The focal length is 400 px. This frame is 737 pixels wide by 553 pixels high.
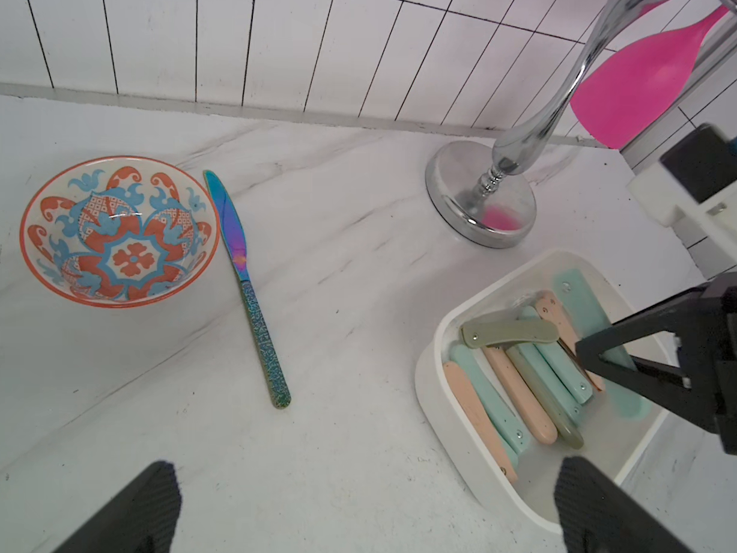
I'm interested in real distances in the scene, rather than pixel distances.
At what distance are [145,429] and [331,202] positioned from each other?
0.834 ft

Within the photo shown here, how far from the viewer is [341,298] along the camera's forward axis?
37.7cm

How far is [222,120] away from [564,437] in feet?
1.464

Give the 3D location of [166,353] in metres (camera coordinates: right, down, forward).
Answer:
(-0.150, 0.053, 0.299)

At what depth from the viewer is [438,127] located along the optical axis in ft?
1.956

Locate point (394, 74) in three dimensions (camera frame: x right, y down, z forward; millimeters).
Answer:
(33, -240, 499)

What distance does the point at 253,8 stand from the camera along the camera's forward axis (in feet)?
1.245

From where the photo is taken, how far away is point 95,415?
267 millimetres

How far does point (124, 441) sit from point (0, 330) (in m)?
0.112

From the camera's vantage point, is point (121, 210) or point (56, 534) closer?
point (56, 534)

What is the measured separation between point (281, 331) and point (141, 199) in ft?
0.503

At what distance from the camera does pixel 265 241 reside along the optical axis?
0.374m

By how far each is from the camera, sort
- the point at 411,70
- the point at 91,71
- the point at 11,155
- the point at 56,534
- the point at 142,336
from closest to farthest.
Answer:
the point at 56,534
the point at 142,336
the point at 11,155
the point at 91,71
the point at 411,70

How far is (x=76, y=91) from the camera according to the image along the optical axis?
0.388 meters

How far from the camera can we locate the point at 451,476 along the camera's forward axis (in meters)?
0.339

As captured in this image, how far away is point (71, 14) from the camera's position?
13.13 inches

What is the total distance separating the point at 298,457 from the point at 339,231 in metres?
0.200

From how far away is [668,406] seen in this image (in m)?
0.240

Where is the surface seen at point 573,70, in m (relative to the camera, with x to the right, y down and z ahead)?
(0.192, -0.182, 0.378)

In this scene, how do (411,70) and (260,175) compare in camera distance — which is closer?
(260,175)

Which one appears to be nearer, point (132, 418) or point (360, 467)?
point (132, 418)

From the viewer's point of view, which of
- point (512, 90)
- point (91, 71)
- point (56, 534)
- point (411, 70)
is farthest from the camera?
point (512, 90)

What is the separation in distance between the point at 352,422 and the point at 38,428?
0.690 ft
